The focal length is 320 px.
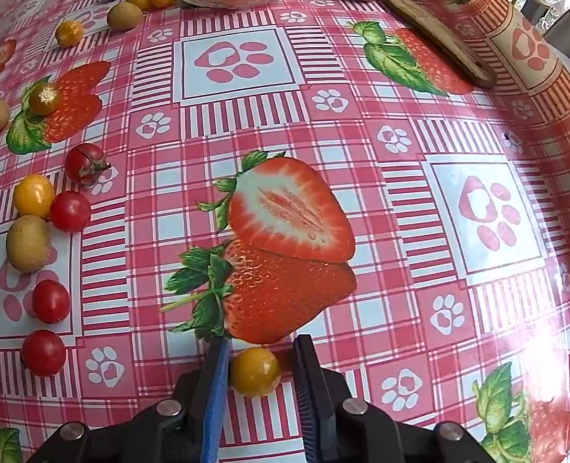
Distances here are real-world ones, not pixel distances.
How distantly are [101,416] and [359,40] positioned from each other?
0.873ft

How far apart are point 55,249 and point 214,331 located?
0.09 meters

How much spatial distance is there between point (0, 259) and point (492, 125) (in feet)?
1.03

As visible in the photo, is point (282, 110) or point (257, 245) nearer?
point (257, 245)

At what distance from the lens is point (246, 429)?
0.362ft

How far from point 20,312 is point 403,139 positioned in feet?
0.73

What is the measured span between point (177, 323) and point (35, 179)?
4.13 inches

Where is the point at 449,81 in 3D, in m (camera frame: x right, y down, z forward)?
(0.116, -0.107, 0.187)

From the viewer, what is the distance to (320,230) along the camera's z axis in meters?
0.14

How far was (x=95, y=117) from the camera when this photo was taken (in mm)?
162

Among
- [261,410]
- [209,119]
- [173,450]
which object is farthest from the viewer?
[209,119]

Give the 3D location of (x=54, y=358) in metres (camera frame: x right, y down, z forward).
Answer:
(-0.098, 0.052, 0.104)

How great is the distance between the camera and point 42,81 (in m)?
0.18

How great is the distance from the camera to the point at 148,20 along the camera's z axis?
20.1cm

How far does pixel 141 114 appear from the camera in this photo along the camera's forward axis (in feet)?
0.53

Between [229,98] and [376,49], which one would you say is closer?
[229,98]

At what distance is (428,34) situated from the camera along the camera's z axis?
201 millimetres

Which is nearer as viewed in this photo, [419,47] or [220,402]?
[220,402]

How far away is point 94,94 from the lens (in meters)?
0.17

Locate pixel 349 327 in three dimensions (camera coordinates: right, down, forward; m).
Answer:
(0.027, 0.039, 0.128)

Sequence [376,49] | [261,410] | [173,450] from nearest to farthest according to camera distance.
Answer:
[173,450] < [261,410] < [376,49]

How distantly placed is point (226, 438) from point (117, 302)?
0.07 meters

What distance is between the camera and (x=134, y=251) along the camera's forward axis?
0.441 feet
